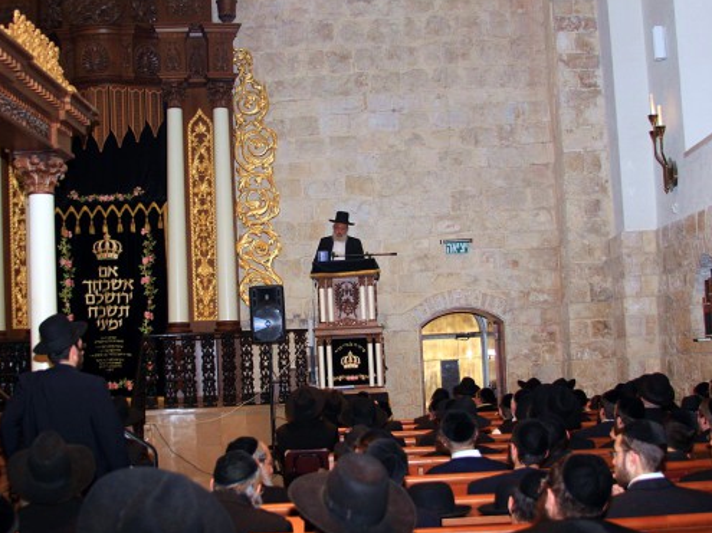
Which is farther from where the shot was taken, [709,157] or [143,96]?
[143,96]

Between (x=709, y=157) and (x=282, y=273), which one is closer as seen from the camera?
(x=709, y=157)

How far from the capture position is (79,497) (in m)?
4.95

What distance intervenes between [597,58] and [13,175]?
8241 mm

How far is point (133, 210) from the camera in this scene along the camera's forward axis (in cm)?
1480

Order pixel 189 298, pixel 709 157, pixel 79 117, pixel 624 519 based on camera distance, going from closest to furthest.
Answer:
pixel 624 519 → pixel 79 117 → pixel 709 157 → pixel 189 298

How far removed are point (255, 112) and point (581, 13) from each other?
15.7 feet

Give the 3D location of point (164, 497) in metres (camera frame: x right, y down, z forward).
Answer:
(-0.39, 0.47, 2.22)

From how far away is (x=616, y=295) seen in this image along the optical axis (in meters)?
14.6

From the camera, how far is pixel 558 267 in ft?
50.9

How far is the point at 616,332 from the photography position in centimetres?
1471

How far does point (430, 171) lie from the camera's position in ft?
51.2

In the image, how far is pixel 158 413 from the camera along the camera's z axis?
1271 centimetres

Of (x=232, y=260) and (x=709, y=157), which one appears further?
(x=232, y=260)

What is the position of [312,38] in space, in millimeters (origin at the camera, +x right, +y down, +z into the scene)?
(-624, -3306, 15718)

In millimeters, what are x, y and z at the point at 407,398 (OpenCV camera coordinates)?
(727, 1859, 15259)

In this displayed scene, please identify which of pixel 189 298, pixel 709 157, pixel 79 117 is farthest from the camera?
pixel 189 298

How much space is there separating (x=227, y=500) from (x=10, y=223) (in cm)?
1112

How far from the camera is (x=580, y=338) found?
14816 millimetres

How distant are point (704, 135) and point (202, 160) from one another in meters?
6.56

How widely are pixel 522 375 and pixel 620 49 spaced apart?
466cm

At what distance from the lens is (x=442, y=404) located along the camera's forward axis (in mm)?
9122

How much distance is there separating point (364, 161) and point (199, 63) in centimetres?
270
